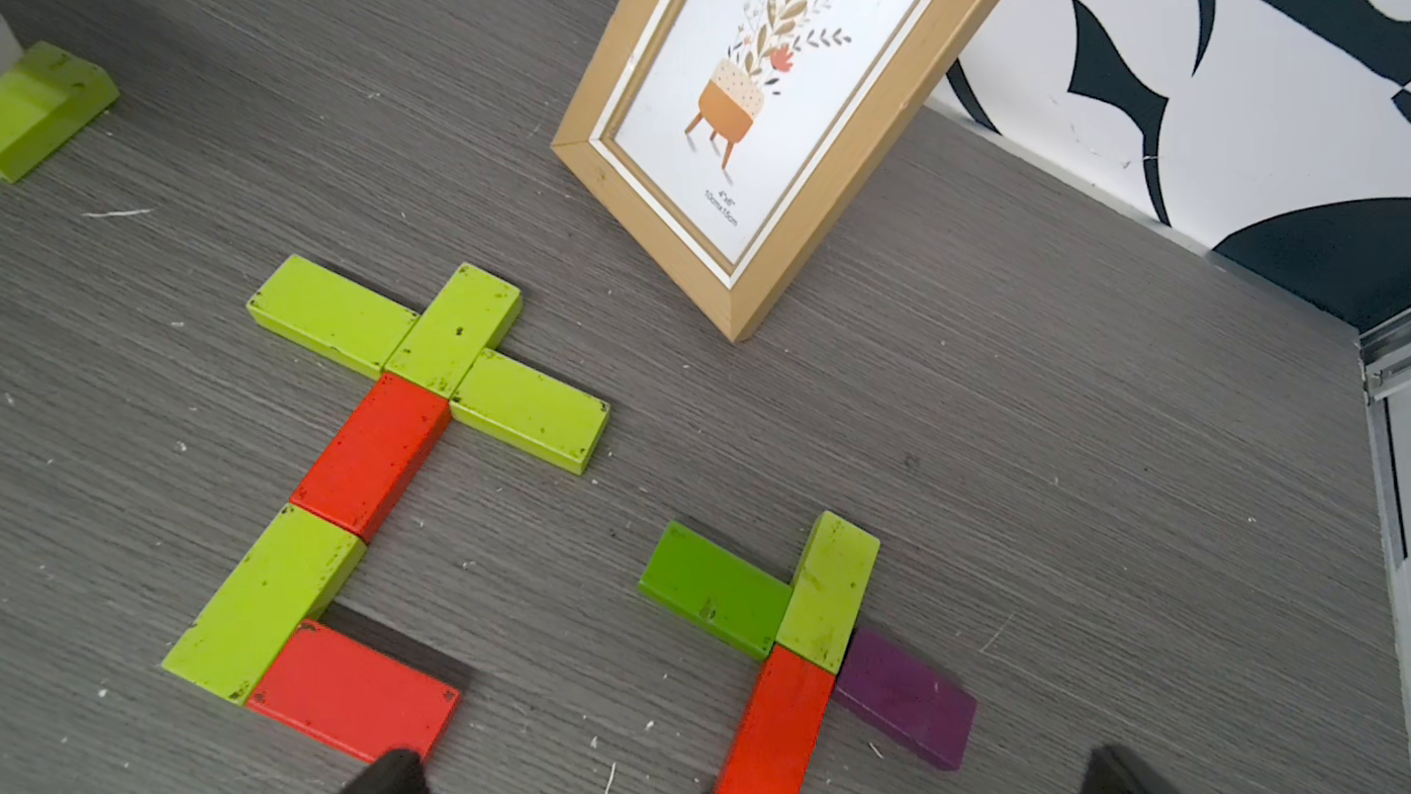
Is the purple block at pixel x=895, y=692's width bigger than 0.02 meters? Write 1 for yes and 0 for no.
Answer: 1
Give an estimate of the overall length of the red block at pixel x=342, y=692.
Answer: Roughly 0.060 meters.
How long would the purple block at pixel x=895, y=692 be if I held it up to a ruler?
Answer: Roughly 0.059 meters.
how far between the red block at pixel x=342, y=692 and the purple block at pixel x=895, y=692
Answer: Roughly 0.204 meters.
